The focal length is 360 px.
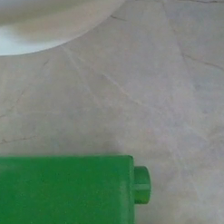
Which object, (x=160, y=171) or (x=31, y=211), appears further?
(x=160, y=171)

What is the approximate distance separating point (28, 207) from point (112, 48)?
0.158ft

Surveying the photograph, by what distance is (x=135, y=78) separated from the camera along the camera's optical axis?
0.099m

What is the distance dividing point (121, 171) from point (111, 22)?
0.140 ft

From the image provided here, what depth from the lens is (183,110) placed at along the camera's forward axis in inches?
3.95

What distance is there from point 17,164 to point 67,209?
0.015 metres

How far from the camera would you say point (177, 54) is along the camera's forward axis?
0.332 ft

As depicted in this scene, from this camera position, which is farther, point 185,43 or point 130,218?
point 185,43

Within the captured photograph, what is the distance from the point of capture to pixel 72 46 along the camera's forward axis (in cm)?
9.7

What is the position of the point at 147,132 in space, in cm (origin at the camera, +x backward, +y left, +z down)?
(-9.8, -0.9, 0.6)

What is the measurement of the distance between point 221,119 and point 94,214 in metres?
0.046

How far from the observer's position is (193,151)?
10.0 centimetres

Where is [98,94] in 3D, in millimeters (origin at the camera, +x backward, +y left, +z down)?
(-97, 4, -5)

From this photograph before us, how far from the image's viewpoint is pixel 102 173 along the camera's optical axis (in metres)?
0.079

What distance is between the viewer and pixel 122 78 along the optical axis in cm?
9.9

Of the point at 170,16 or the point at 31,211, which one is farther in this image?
the point at 170,16

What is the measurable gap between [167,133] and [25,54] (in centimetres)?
4.4

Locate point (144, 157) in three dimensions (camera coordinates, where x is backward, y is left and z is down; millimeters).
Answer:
(-98, -9, 12)

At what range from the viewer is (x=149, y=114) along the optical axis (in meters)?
0.099

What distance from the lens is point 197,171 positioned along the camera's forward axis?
0.100 meters
